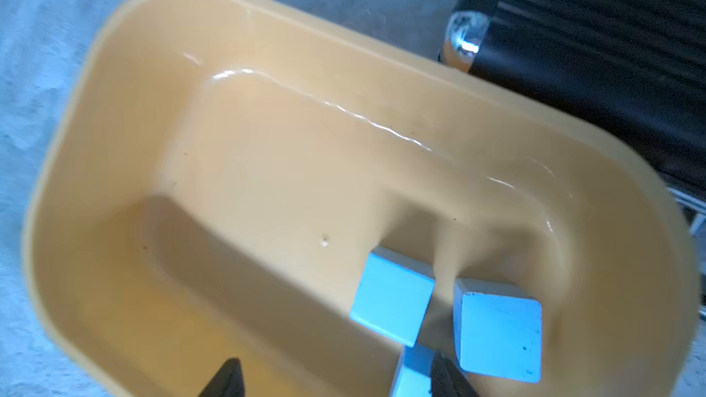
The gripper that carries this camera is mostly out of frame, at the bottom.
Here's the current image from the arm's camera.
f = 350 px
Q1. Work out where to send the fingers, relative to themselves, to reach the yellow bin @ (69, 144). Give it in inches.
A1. 4.9 left, 1.2 up, 3.5 forward

